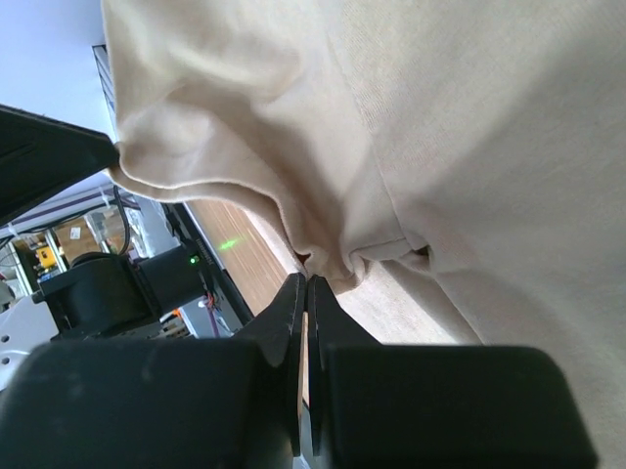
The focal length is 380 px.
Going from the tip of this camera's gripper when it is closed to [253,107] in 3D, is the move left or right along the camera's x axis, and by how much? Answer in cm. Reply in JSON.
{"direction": "left", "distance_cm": 2.3}

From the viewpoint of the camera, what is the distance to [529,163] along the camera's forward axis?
0.091 metres

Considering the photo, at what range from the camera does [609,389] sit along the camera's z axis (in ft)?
0.327

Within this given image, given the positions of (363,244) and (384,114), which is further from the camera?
(363,244)

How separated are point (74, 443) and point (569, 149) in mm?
98

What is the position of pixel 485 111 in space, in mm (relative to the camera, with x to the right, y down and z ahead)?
(42, -30, 93)

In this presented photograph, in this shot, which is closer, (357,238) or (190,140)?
(357,238)

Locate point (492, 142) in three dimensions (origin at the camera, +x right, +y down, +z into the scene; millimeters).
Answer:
(45, -23, 95)

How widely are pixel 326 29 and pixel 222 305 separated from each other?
34.9cm

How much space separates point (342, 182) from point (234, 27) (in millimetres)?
75

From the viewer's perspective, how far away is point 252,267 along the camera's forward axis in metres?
0.315

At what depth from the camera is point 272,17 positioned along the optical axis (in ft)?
0.435

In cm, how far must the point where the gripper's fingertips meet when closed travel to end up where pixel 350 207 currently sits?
3.3

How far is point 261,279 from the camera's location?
30.9 cm

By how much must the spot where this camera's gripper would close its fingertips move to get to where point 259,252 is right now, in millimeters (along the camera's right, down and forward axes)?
(-38, -4, 137)

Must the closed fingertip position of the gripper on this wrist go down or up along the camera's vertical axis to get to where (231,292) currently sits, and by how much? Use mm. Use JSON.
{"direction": "down", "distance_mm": 43}

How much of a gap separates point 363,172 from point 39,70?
1.707 ft

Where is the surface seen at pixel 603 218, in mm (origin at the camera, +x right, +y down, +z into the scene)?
(63, -3, 83)

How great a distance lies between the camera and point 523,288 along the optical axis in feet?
0.352

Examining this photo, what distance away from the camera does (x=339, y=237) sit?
0.154 m

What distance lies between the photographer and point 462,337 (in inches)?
5.37

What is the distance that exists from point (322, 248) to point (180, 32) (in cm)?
11.5

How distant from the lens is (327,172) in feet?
0.492

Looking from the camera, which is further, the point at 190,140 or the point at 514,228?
the point at 190,140

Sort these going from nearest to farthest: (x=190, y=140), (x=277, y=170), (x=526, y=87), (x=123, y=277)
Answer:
(x=526, y=87) → (x=277, y=170) → (x=190, y=140) → (x=123, y=277)

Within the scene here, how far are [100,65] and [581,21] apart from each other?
1.802ft

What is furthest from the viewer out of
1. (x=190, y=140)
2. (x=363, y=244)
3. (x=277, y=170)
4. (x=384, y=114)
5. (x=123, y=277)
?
(x=123, y=277)
